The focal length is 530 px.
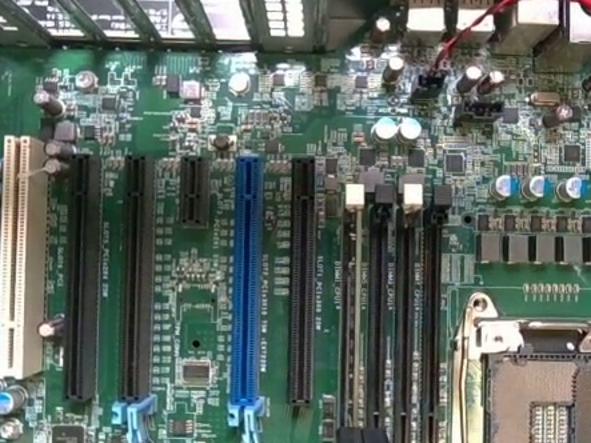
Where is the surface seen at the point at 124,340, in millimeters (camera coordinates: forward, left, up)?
(193, 62, -44)

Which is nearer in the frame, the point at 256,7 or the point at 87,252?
the point at 256,7

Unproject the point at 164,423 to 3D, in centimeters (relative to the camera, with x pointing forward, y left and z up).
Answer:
(19.8, 4.9, -7.7)

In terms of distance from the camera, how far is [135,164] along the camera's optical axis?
19.7 cm

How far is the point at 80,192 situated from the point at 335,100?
0.332ft

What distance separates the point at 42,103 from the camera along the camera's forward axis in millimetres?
198

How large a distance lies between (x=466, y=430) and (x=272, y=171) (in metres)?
0.12

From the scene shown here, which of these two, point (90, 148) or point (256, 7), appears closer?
point (256, 7)

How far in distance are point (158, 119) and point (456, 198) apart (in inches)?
4.69

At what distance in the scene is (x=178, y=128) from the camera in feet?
0.68

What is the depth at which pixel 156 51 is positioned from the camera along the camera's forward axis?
20.9 centimetres

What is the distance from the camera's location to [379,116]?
0.20 metres

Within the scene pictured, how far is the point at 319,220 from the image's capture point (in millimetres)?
201

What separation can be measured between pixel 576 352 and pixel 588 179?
6.7 cm

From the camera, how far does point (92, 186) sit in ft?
0.66

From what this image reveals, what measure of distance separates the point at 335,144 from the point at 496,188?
6.3 cm

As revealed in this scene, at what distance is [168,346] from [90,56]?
0.12 meters

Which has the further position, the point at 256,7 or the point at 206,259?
the point at 206,259

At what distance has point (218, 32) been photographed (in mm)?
196

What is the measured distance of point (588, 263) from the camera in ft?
0.64

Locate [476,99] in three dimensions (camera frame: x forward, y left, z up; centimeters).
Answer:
(20.2, -7.0, 4.7)
